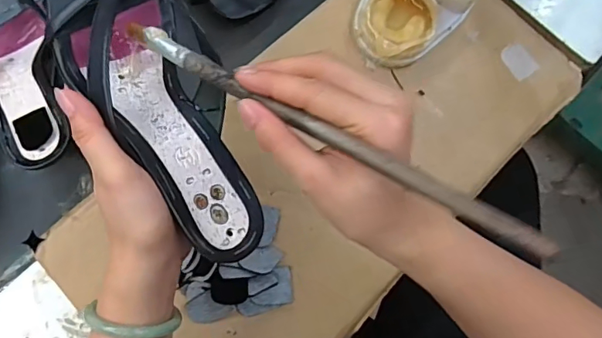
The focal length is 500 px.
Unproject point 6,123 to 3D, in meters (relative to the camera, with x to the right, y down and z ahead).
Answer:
(-0.260, -0.040, 0.416)

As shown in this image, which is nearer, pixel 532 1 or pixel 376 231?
pixel 376 231

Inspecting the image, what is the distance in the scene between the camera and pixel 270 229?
452 millimetres

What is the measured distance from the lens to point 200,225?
1.000 ft

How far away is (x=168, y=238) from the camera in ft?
0.98

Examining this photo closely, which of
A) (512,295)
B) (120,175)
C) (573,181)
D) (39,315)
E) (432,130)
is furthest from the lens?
(573,181)

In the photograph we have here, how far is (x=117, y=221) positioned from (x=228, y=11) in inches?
11.76

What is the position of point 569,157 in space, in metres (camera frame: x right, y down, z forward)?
(0.682, -0.035, 1.345)

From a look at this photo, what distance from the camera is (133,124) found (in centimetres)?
30.8

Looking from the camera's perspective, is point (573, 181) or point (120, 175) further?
point (573, 181)

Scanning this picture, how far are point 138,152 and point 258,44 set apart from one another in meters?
0.29

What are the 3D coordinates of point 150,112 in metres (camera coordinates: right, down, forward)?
(-0.101, -0.038, 0.322)

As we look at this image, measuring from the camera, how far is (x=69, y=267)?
0.42 meters

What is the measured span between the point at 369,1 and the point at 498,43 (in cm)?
15.2

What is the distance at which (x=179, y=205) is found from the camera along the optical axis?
29.9 cm

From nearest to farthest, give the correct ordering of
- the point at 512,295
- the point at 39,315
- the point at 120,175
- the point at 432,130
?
the point at 120,175 → the point at 512,295 → the point at 39,315 → the point at 432,130

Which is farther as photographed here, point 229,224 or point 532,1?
point 532,1

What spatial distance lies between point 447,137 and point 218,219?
27.7 cm

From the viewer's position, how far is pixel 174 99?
33.5cm

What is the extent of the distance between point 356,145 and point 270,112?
50 millimetres

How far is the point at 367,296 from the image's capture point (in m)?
0.46

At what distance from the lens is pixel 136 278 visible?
29.0 cm

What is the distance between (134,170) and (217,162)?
0.06 metres
